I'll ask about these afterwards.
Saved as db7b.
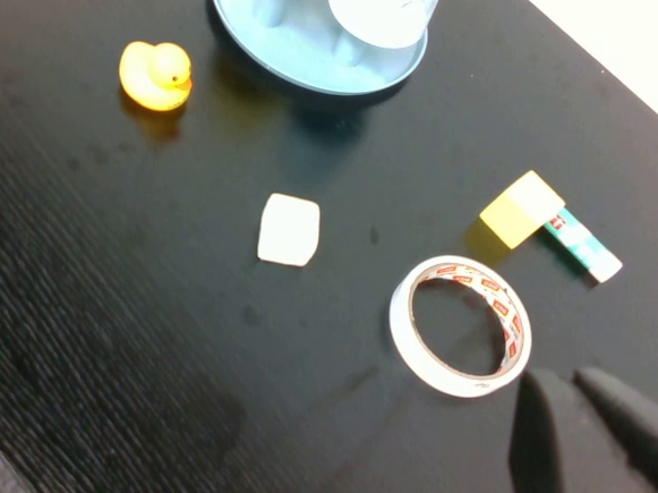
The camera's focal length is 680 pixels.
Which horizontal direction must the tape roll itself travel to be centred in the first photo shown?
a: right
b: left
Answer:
b
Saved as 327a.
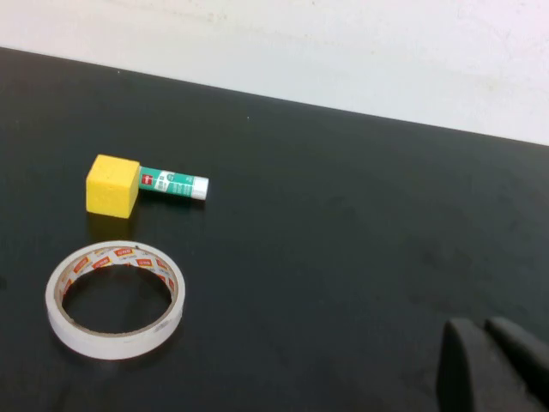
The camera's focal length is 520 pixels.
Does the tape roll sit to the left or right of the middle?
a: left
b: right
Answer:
a
